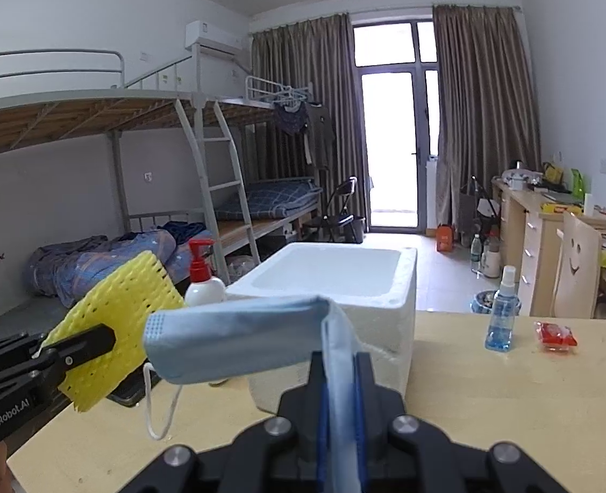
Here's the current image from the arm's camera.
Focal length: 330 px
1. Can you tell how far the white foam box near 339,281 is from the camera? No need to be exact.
17 inches
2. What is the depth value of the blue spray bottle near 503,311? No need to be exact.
16 inches
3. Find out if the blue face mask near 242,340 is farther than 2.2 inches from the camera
yes
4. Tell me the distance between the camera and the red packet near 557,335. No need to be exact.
15 inches
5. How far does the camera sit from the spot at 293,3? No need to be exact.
134 inches
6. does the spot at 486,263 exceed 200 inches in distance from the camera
no
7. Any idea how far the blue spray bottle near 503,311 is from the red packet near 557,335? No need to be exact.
4 inches
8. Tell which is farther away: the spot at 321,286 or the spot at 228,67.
the spot at 228,67
